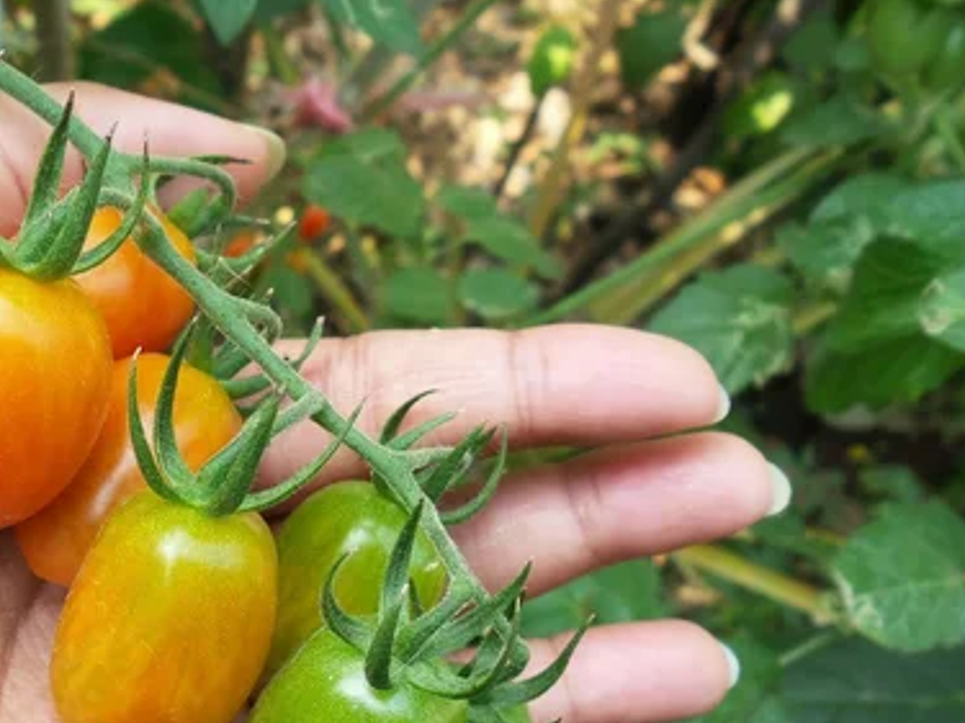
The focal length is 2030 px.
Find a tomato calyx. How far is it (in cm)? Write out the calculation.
Pixel: (230, 459)
Endpoints: (129, 428), (322, 469)
Apparent size = √((322 − 129)² + (469 − 428)²) = 197 px
Actual size ≈ 2.6 cm
Distance = focal length × actual size ÷ apparent size = 2030 × 2.6 ÷ 197 = 26.8 cm
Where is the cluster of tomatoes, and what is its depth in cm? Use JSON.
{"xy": [189, 569], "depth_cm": 26.4}
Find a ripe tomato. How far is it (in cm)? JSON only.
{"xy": [163, 634], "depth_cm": 26.7}
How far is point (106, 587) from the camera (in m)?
0.27
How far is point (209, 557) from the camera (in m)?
0.27
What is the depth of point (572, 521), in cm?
34.4
